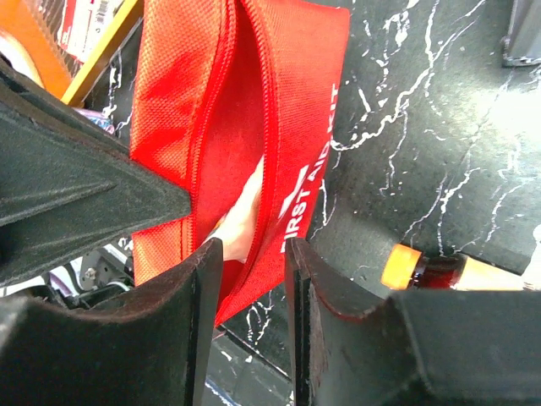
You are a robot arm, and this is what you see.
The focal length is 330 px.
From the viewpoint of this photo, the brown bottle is 19.8 cm away.
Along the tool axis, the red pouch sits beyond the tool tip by 3.4 cm.
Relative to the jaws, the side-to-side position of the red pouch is 0.3 cm left.
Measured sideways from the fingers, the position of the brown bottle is 9.1 cm right.
